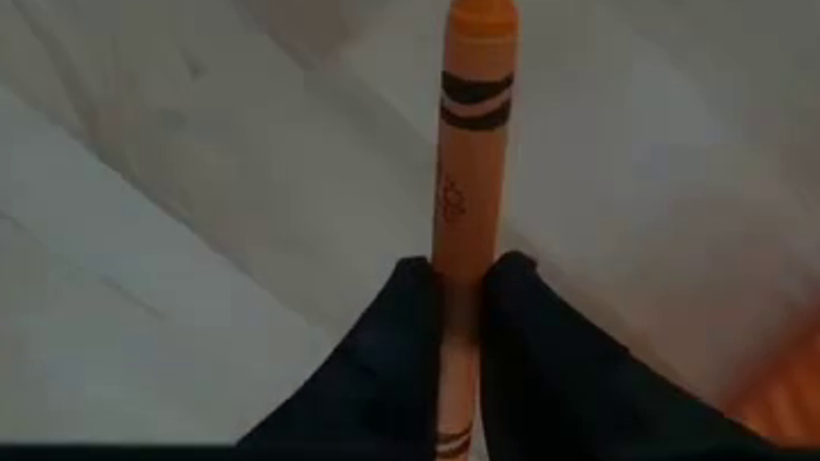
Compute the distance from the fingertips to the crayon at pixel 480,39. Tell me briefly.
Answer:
The crayon at pixel 480,39 is 43 mm away.
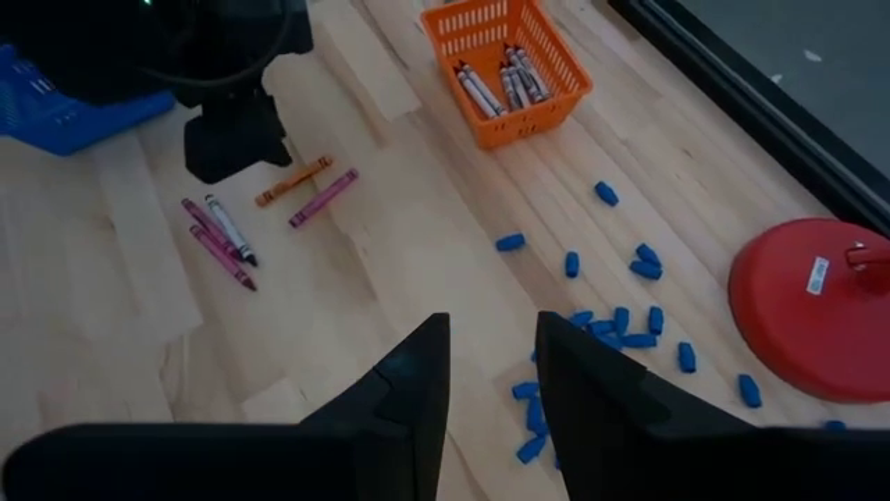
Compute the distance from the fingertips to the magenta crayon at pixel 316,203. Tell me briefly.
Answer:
The magenta crayon at pixel 316,203 is 343 mm away.
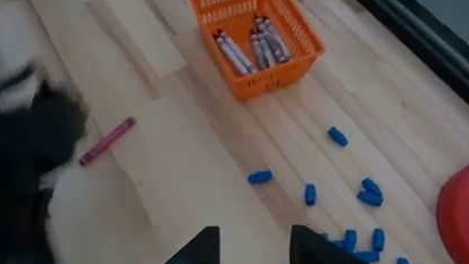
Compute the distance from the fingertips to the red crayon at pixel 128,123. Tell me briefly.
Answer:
The red crayon at pixel 128,123 is 347 mm away.
